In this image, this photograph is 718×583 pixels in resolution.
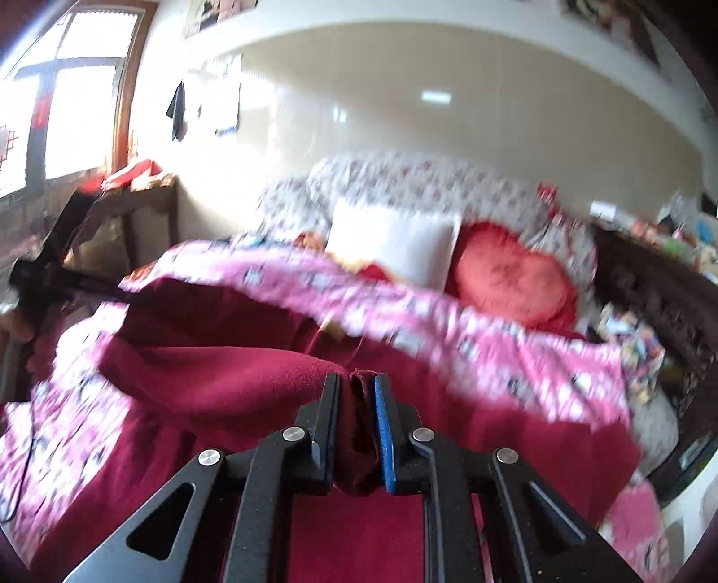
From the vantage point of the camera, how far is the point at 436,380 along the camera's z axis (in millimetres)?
286

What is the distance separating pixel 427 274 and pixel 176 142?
6.218 ft

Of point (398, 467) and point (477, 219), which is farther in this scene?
point (477, 219)

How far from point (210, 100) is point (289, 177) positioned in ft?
3.36

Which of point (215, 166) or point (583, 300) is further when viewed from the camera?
point (215, 166)

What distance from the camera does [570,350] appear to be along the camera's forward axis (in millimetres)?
447

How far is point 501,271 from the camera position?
0.71 meters

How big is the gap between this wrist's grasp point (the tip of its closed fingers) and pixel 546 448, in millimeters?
218

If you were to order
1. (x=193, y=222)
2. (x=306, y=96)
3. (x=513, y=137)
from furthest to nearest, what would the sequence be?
(x=193, y=222), (x=306, y=96), (x=513, y=137)

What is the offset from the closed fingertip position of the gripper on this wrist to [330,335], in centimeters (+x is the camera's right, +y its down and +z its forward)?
(-2.8, -0.6, 18.2)

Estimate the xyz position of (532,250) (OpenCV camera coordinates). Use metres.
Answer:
(0.579, -0.190, 0.743)

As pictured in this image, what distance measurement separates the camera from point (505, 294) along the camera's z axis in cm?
67.1

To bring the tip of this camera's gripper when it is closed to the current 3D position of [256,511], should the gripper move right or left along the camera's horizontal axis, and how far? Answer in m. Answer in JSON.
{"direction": "left", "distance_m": 0.022}

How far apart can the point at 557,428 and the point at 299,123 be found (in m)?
1.47

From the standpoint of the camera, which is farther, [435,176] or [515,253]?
[435,176]

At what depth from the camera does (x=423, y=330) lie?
0.39m

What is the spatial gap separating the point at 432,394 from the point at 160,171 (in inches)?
88.14

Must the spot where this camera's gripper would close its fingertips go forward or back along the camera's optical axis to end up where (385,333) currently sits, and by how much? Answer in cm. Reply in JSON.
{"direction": "forward", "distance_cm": 23.2}

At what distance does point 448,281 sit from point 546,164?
32.28 inches

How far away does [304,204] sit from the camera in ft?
3.17

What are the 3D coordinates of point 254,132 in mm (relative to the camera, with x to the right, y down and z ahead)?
(-542, -957, 1208)

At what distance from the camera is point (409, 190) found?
85.3cm

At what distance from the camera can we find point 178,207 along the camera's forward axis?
1561 mm

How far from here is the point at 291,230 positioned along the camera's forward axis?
96.2 centimetres

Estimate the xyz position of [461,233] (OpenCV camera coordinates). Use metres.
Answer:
(0.338, -0.235, 0.799)

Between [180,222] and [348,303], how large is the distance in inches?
69.78

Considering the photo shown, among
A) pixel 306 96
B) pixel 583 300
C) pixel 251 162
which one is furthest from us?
pixel 251 162
